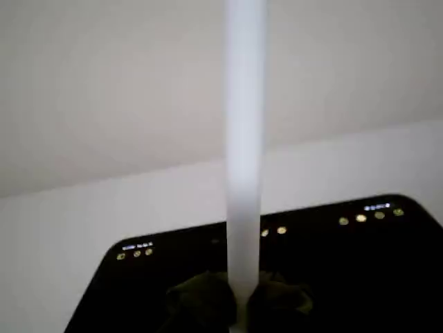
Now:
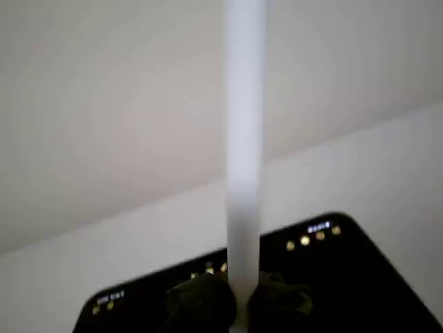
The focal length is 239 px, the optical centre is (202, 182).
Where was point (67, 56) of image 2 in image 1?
out of view
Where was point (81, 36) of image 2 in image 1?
out of view
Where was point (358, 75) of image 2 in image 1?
out of view
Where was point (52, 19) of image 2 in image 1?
out of view
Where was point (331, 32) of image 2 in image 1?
out of view
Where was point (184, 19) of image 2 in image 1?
out of view
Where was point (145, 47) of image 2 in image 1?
out of view
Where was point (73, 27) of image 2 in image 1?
out of view
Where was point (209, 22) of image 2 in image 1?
out of view
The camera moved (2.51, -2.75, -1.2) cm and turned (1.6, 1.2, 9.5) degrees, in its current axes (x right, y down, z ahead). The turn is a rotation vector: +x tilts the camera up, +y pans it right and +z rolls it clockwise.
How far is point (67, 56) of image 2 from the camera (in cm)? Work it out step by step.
In image 1: out of view, so can't triangulate
Estimated depth ≈ 22.0 cm
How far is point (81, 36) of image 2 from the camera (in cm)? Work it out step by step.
In image 1: out of view, so can't triangulate
Estimated depth ≈ 21.3 cm
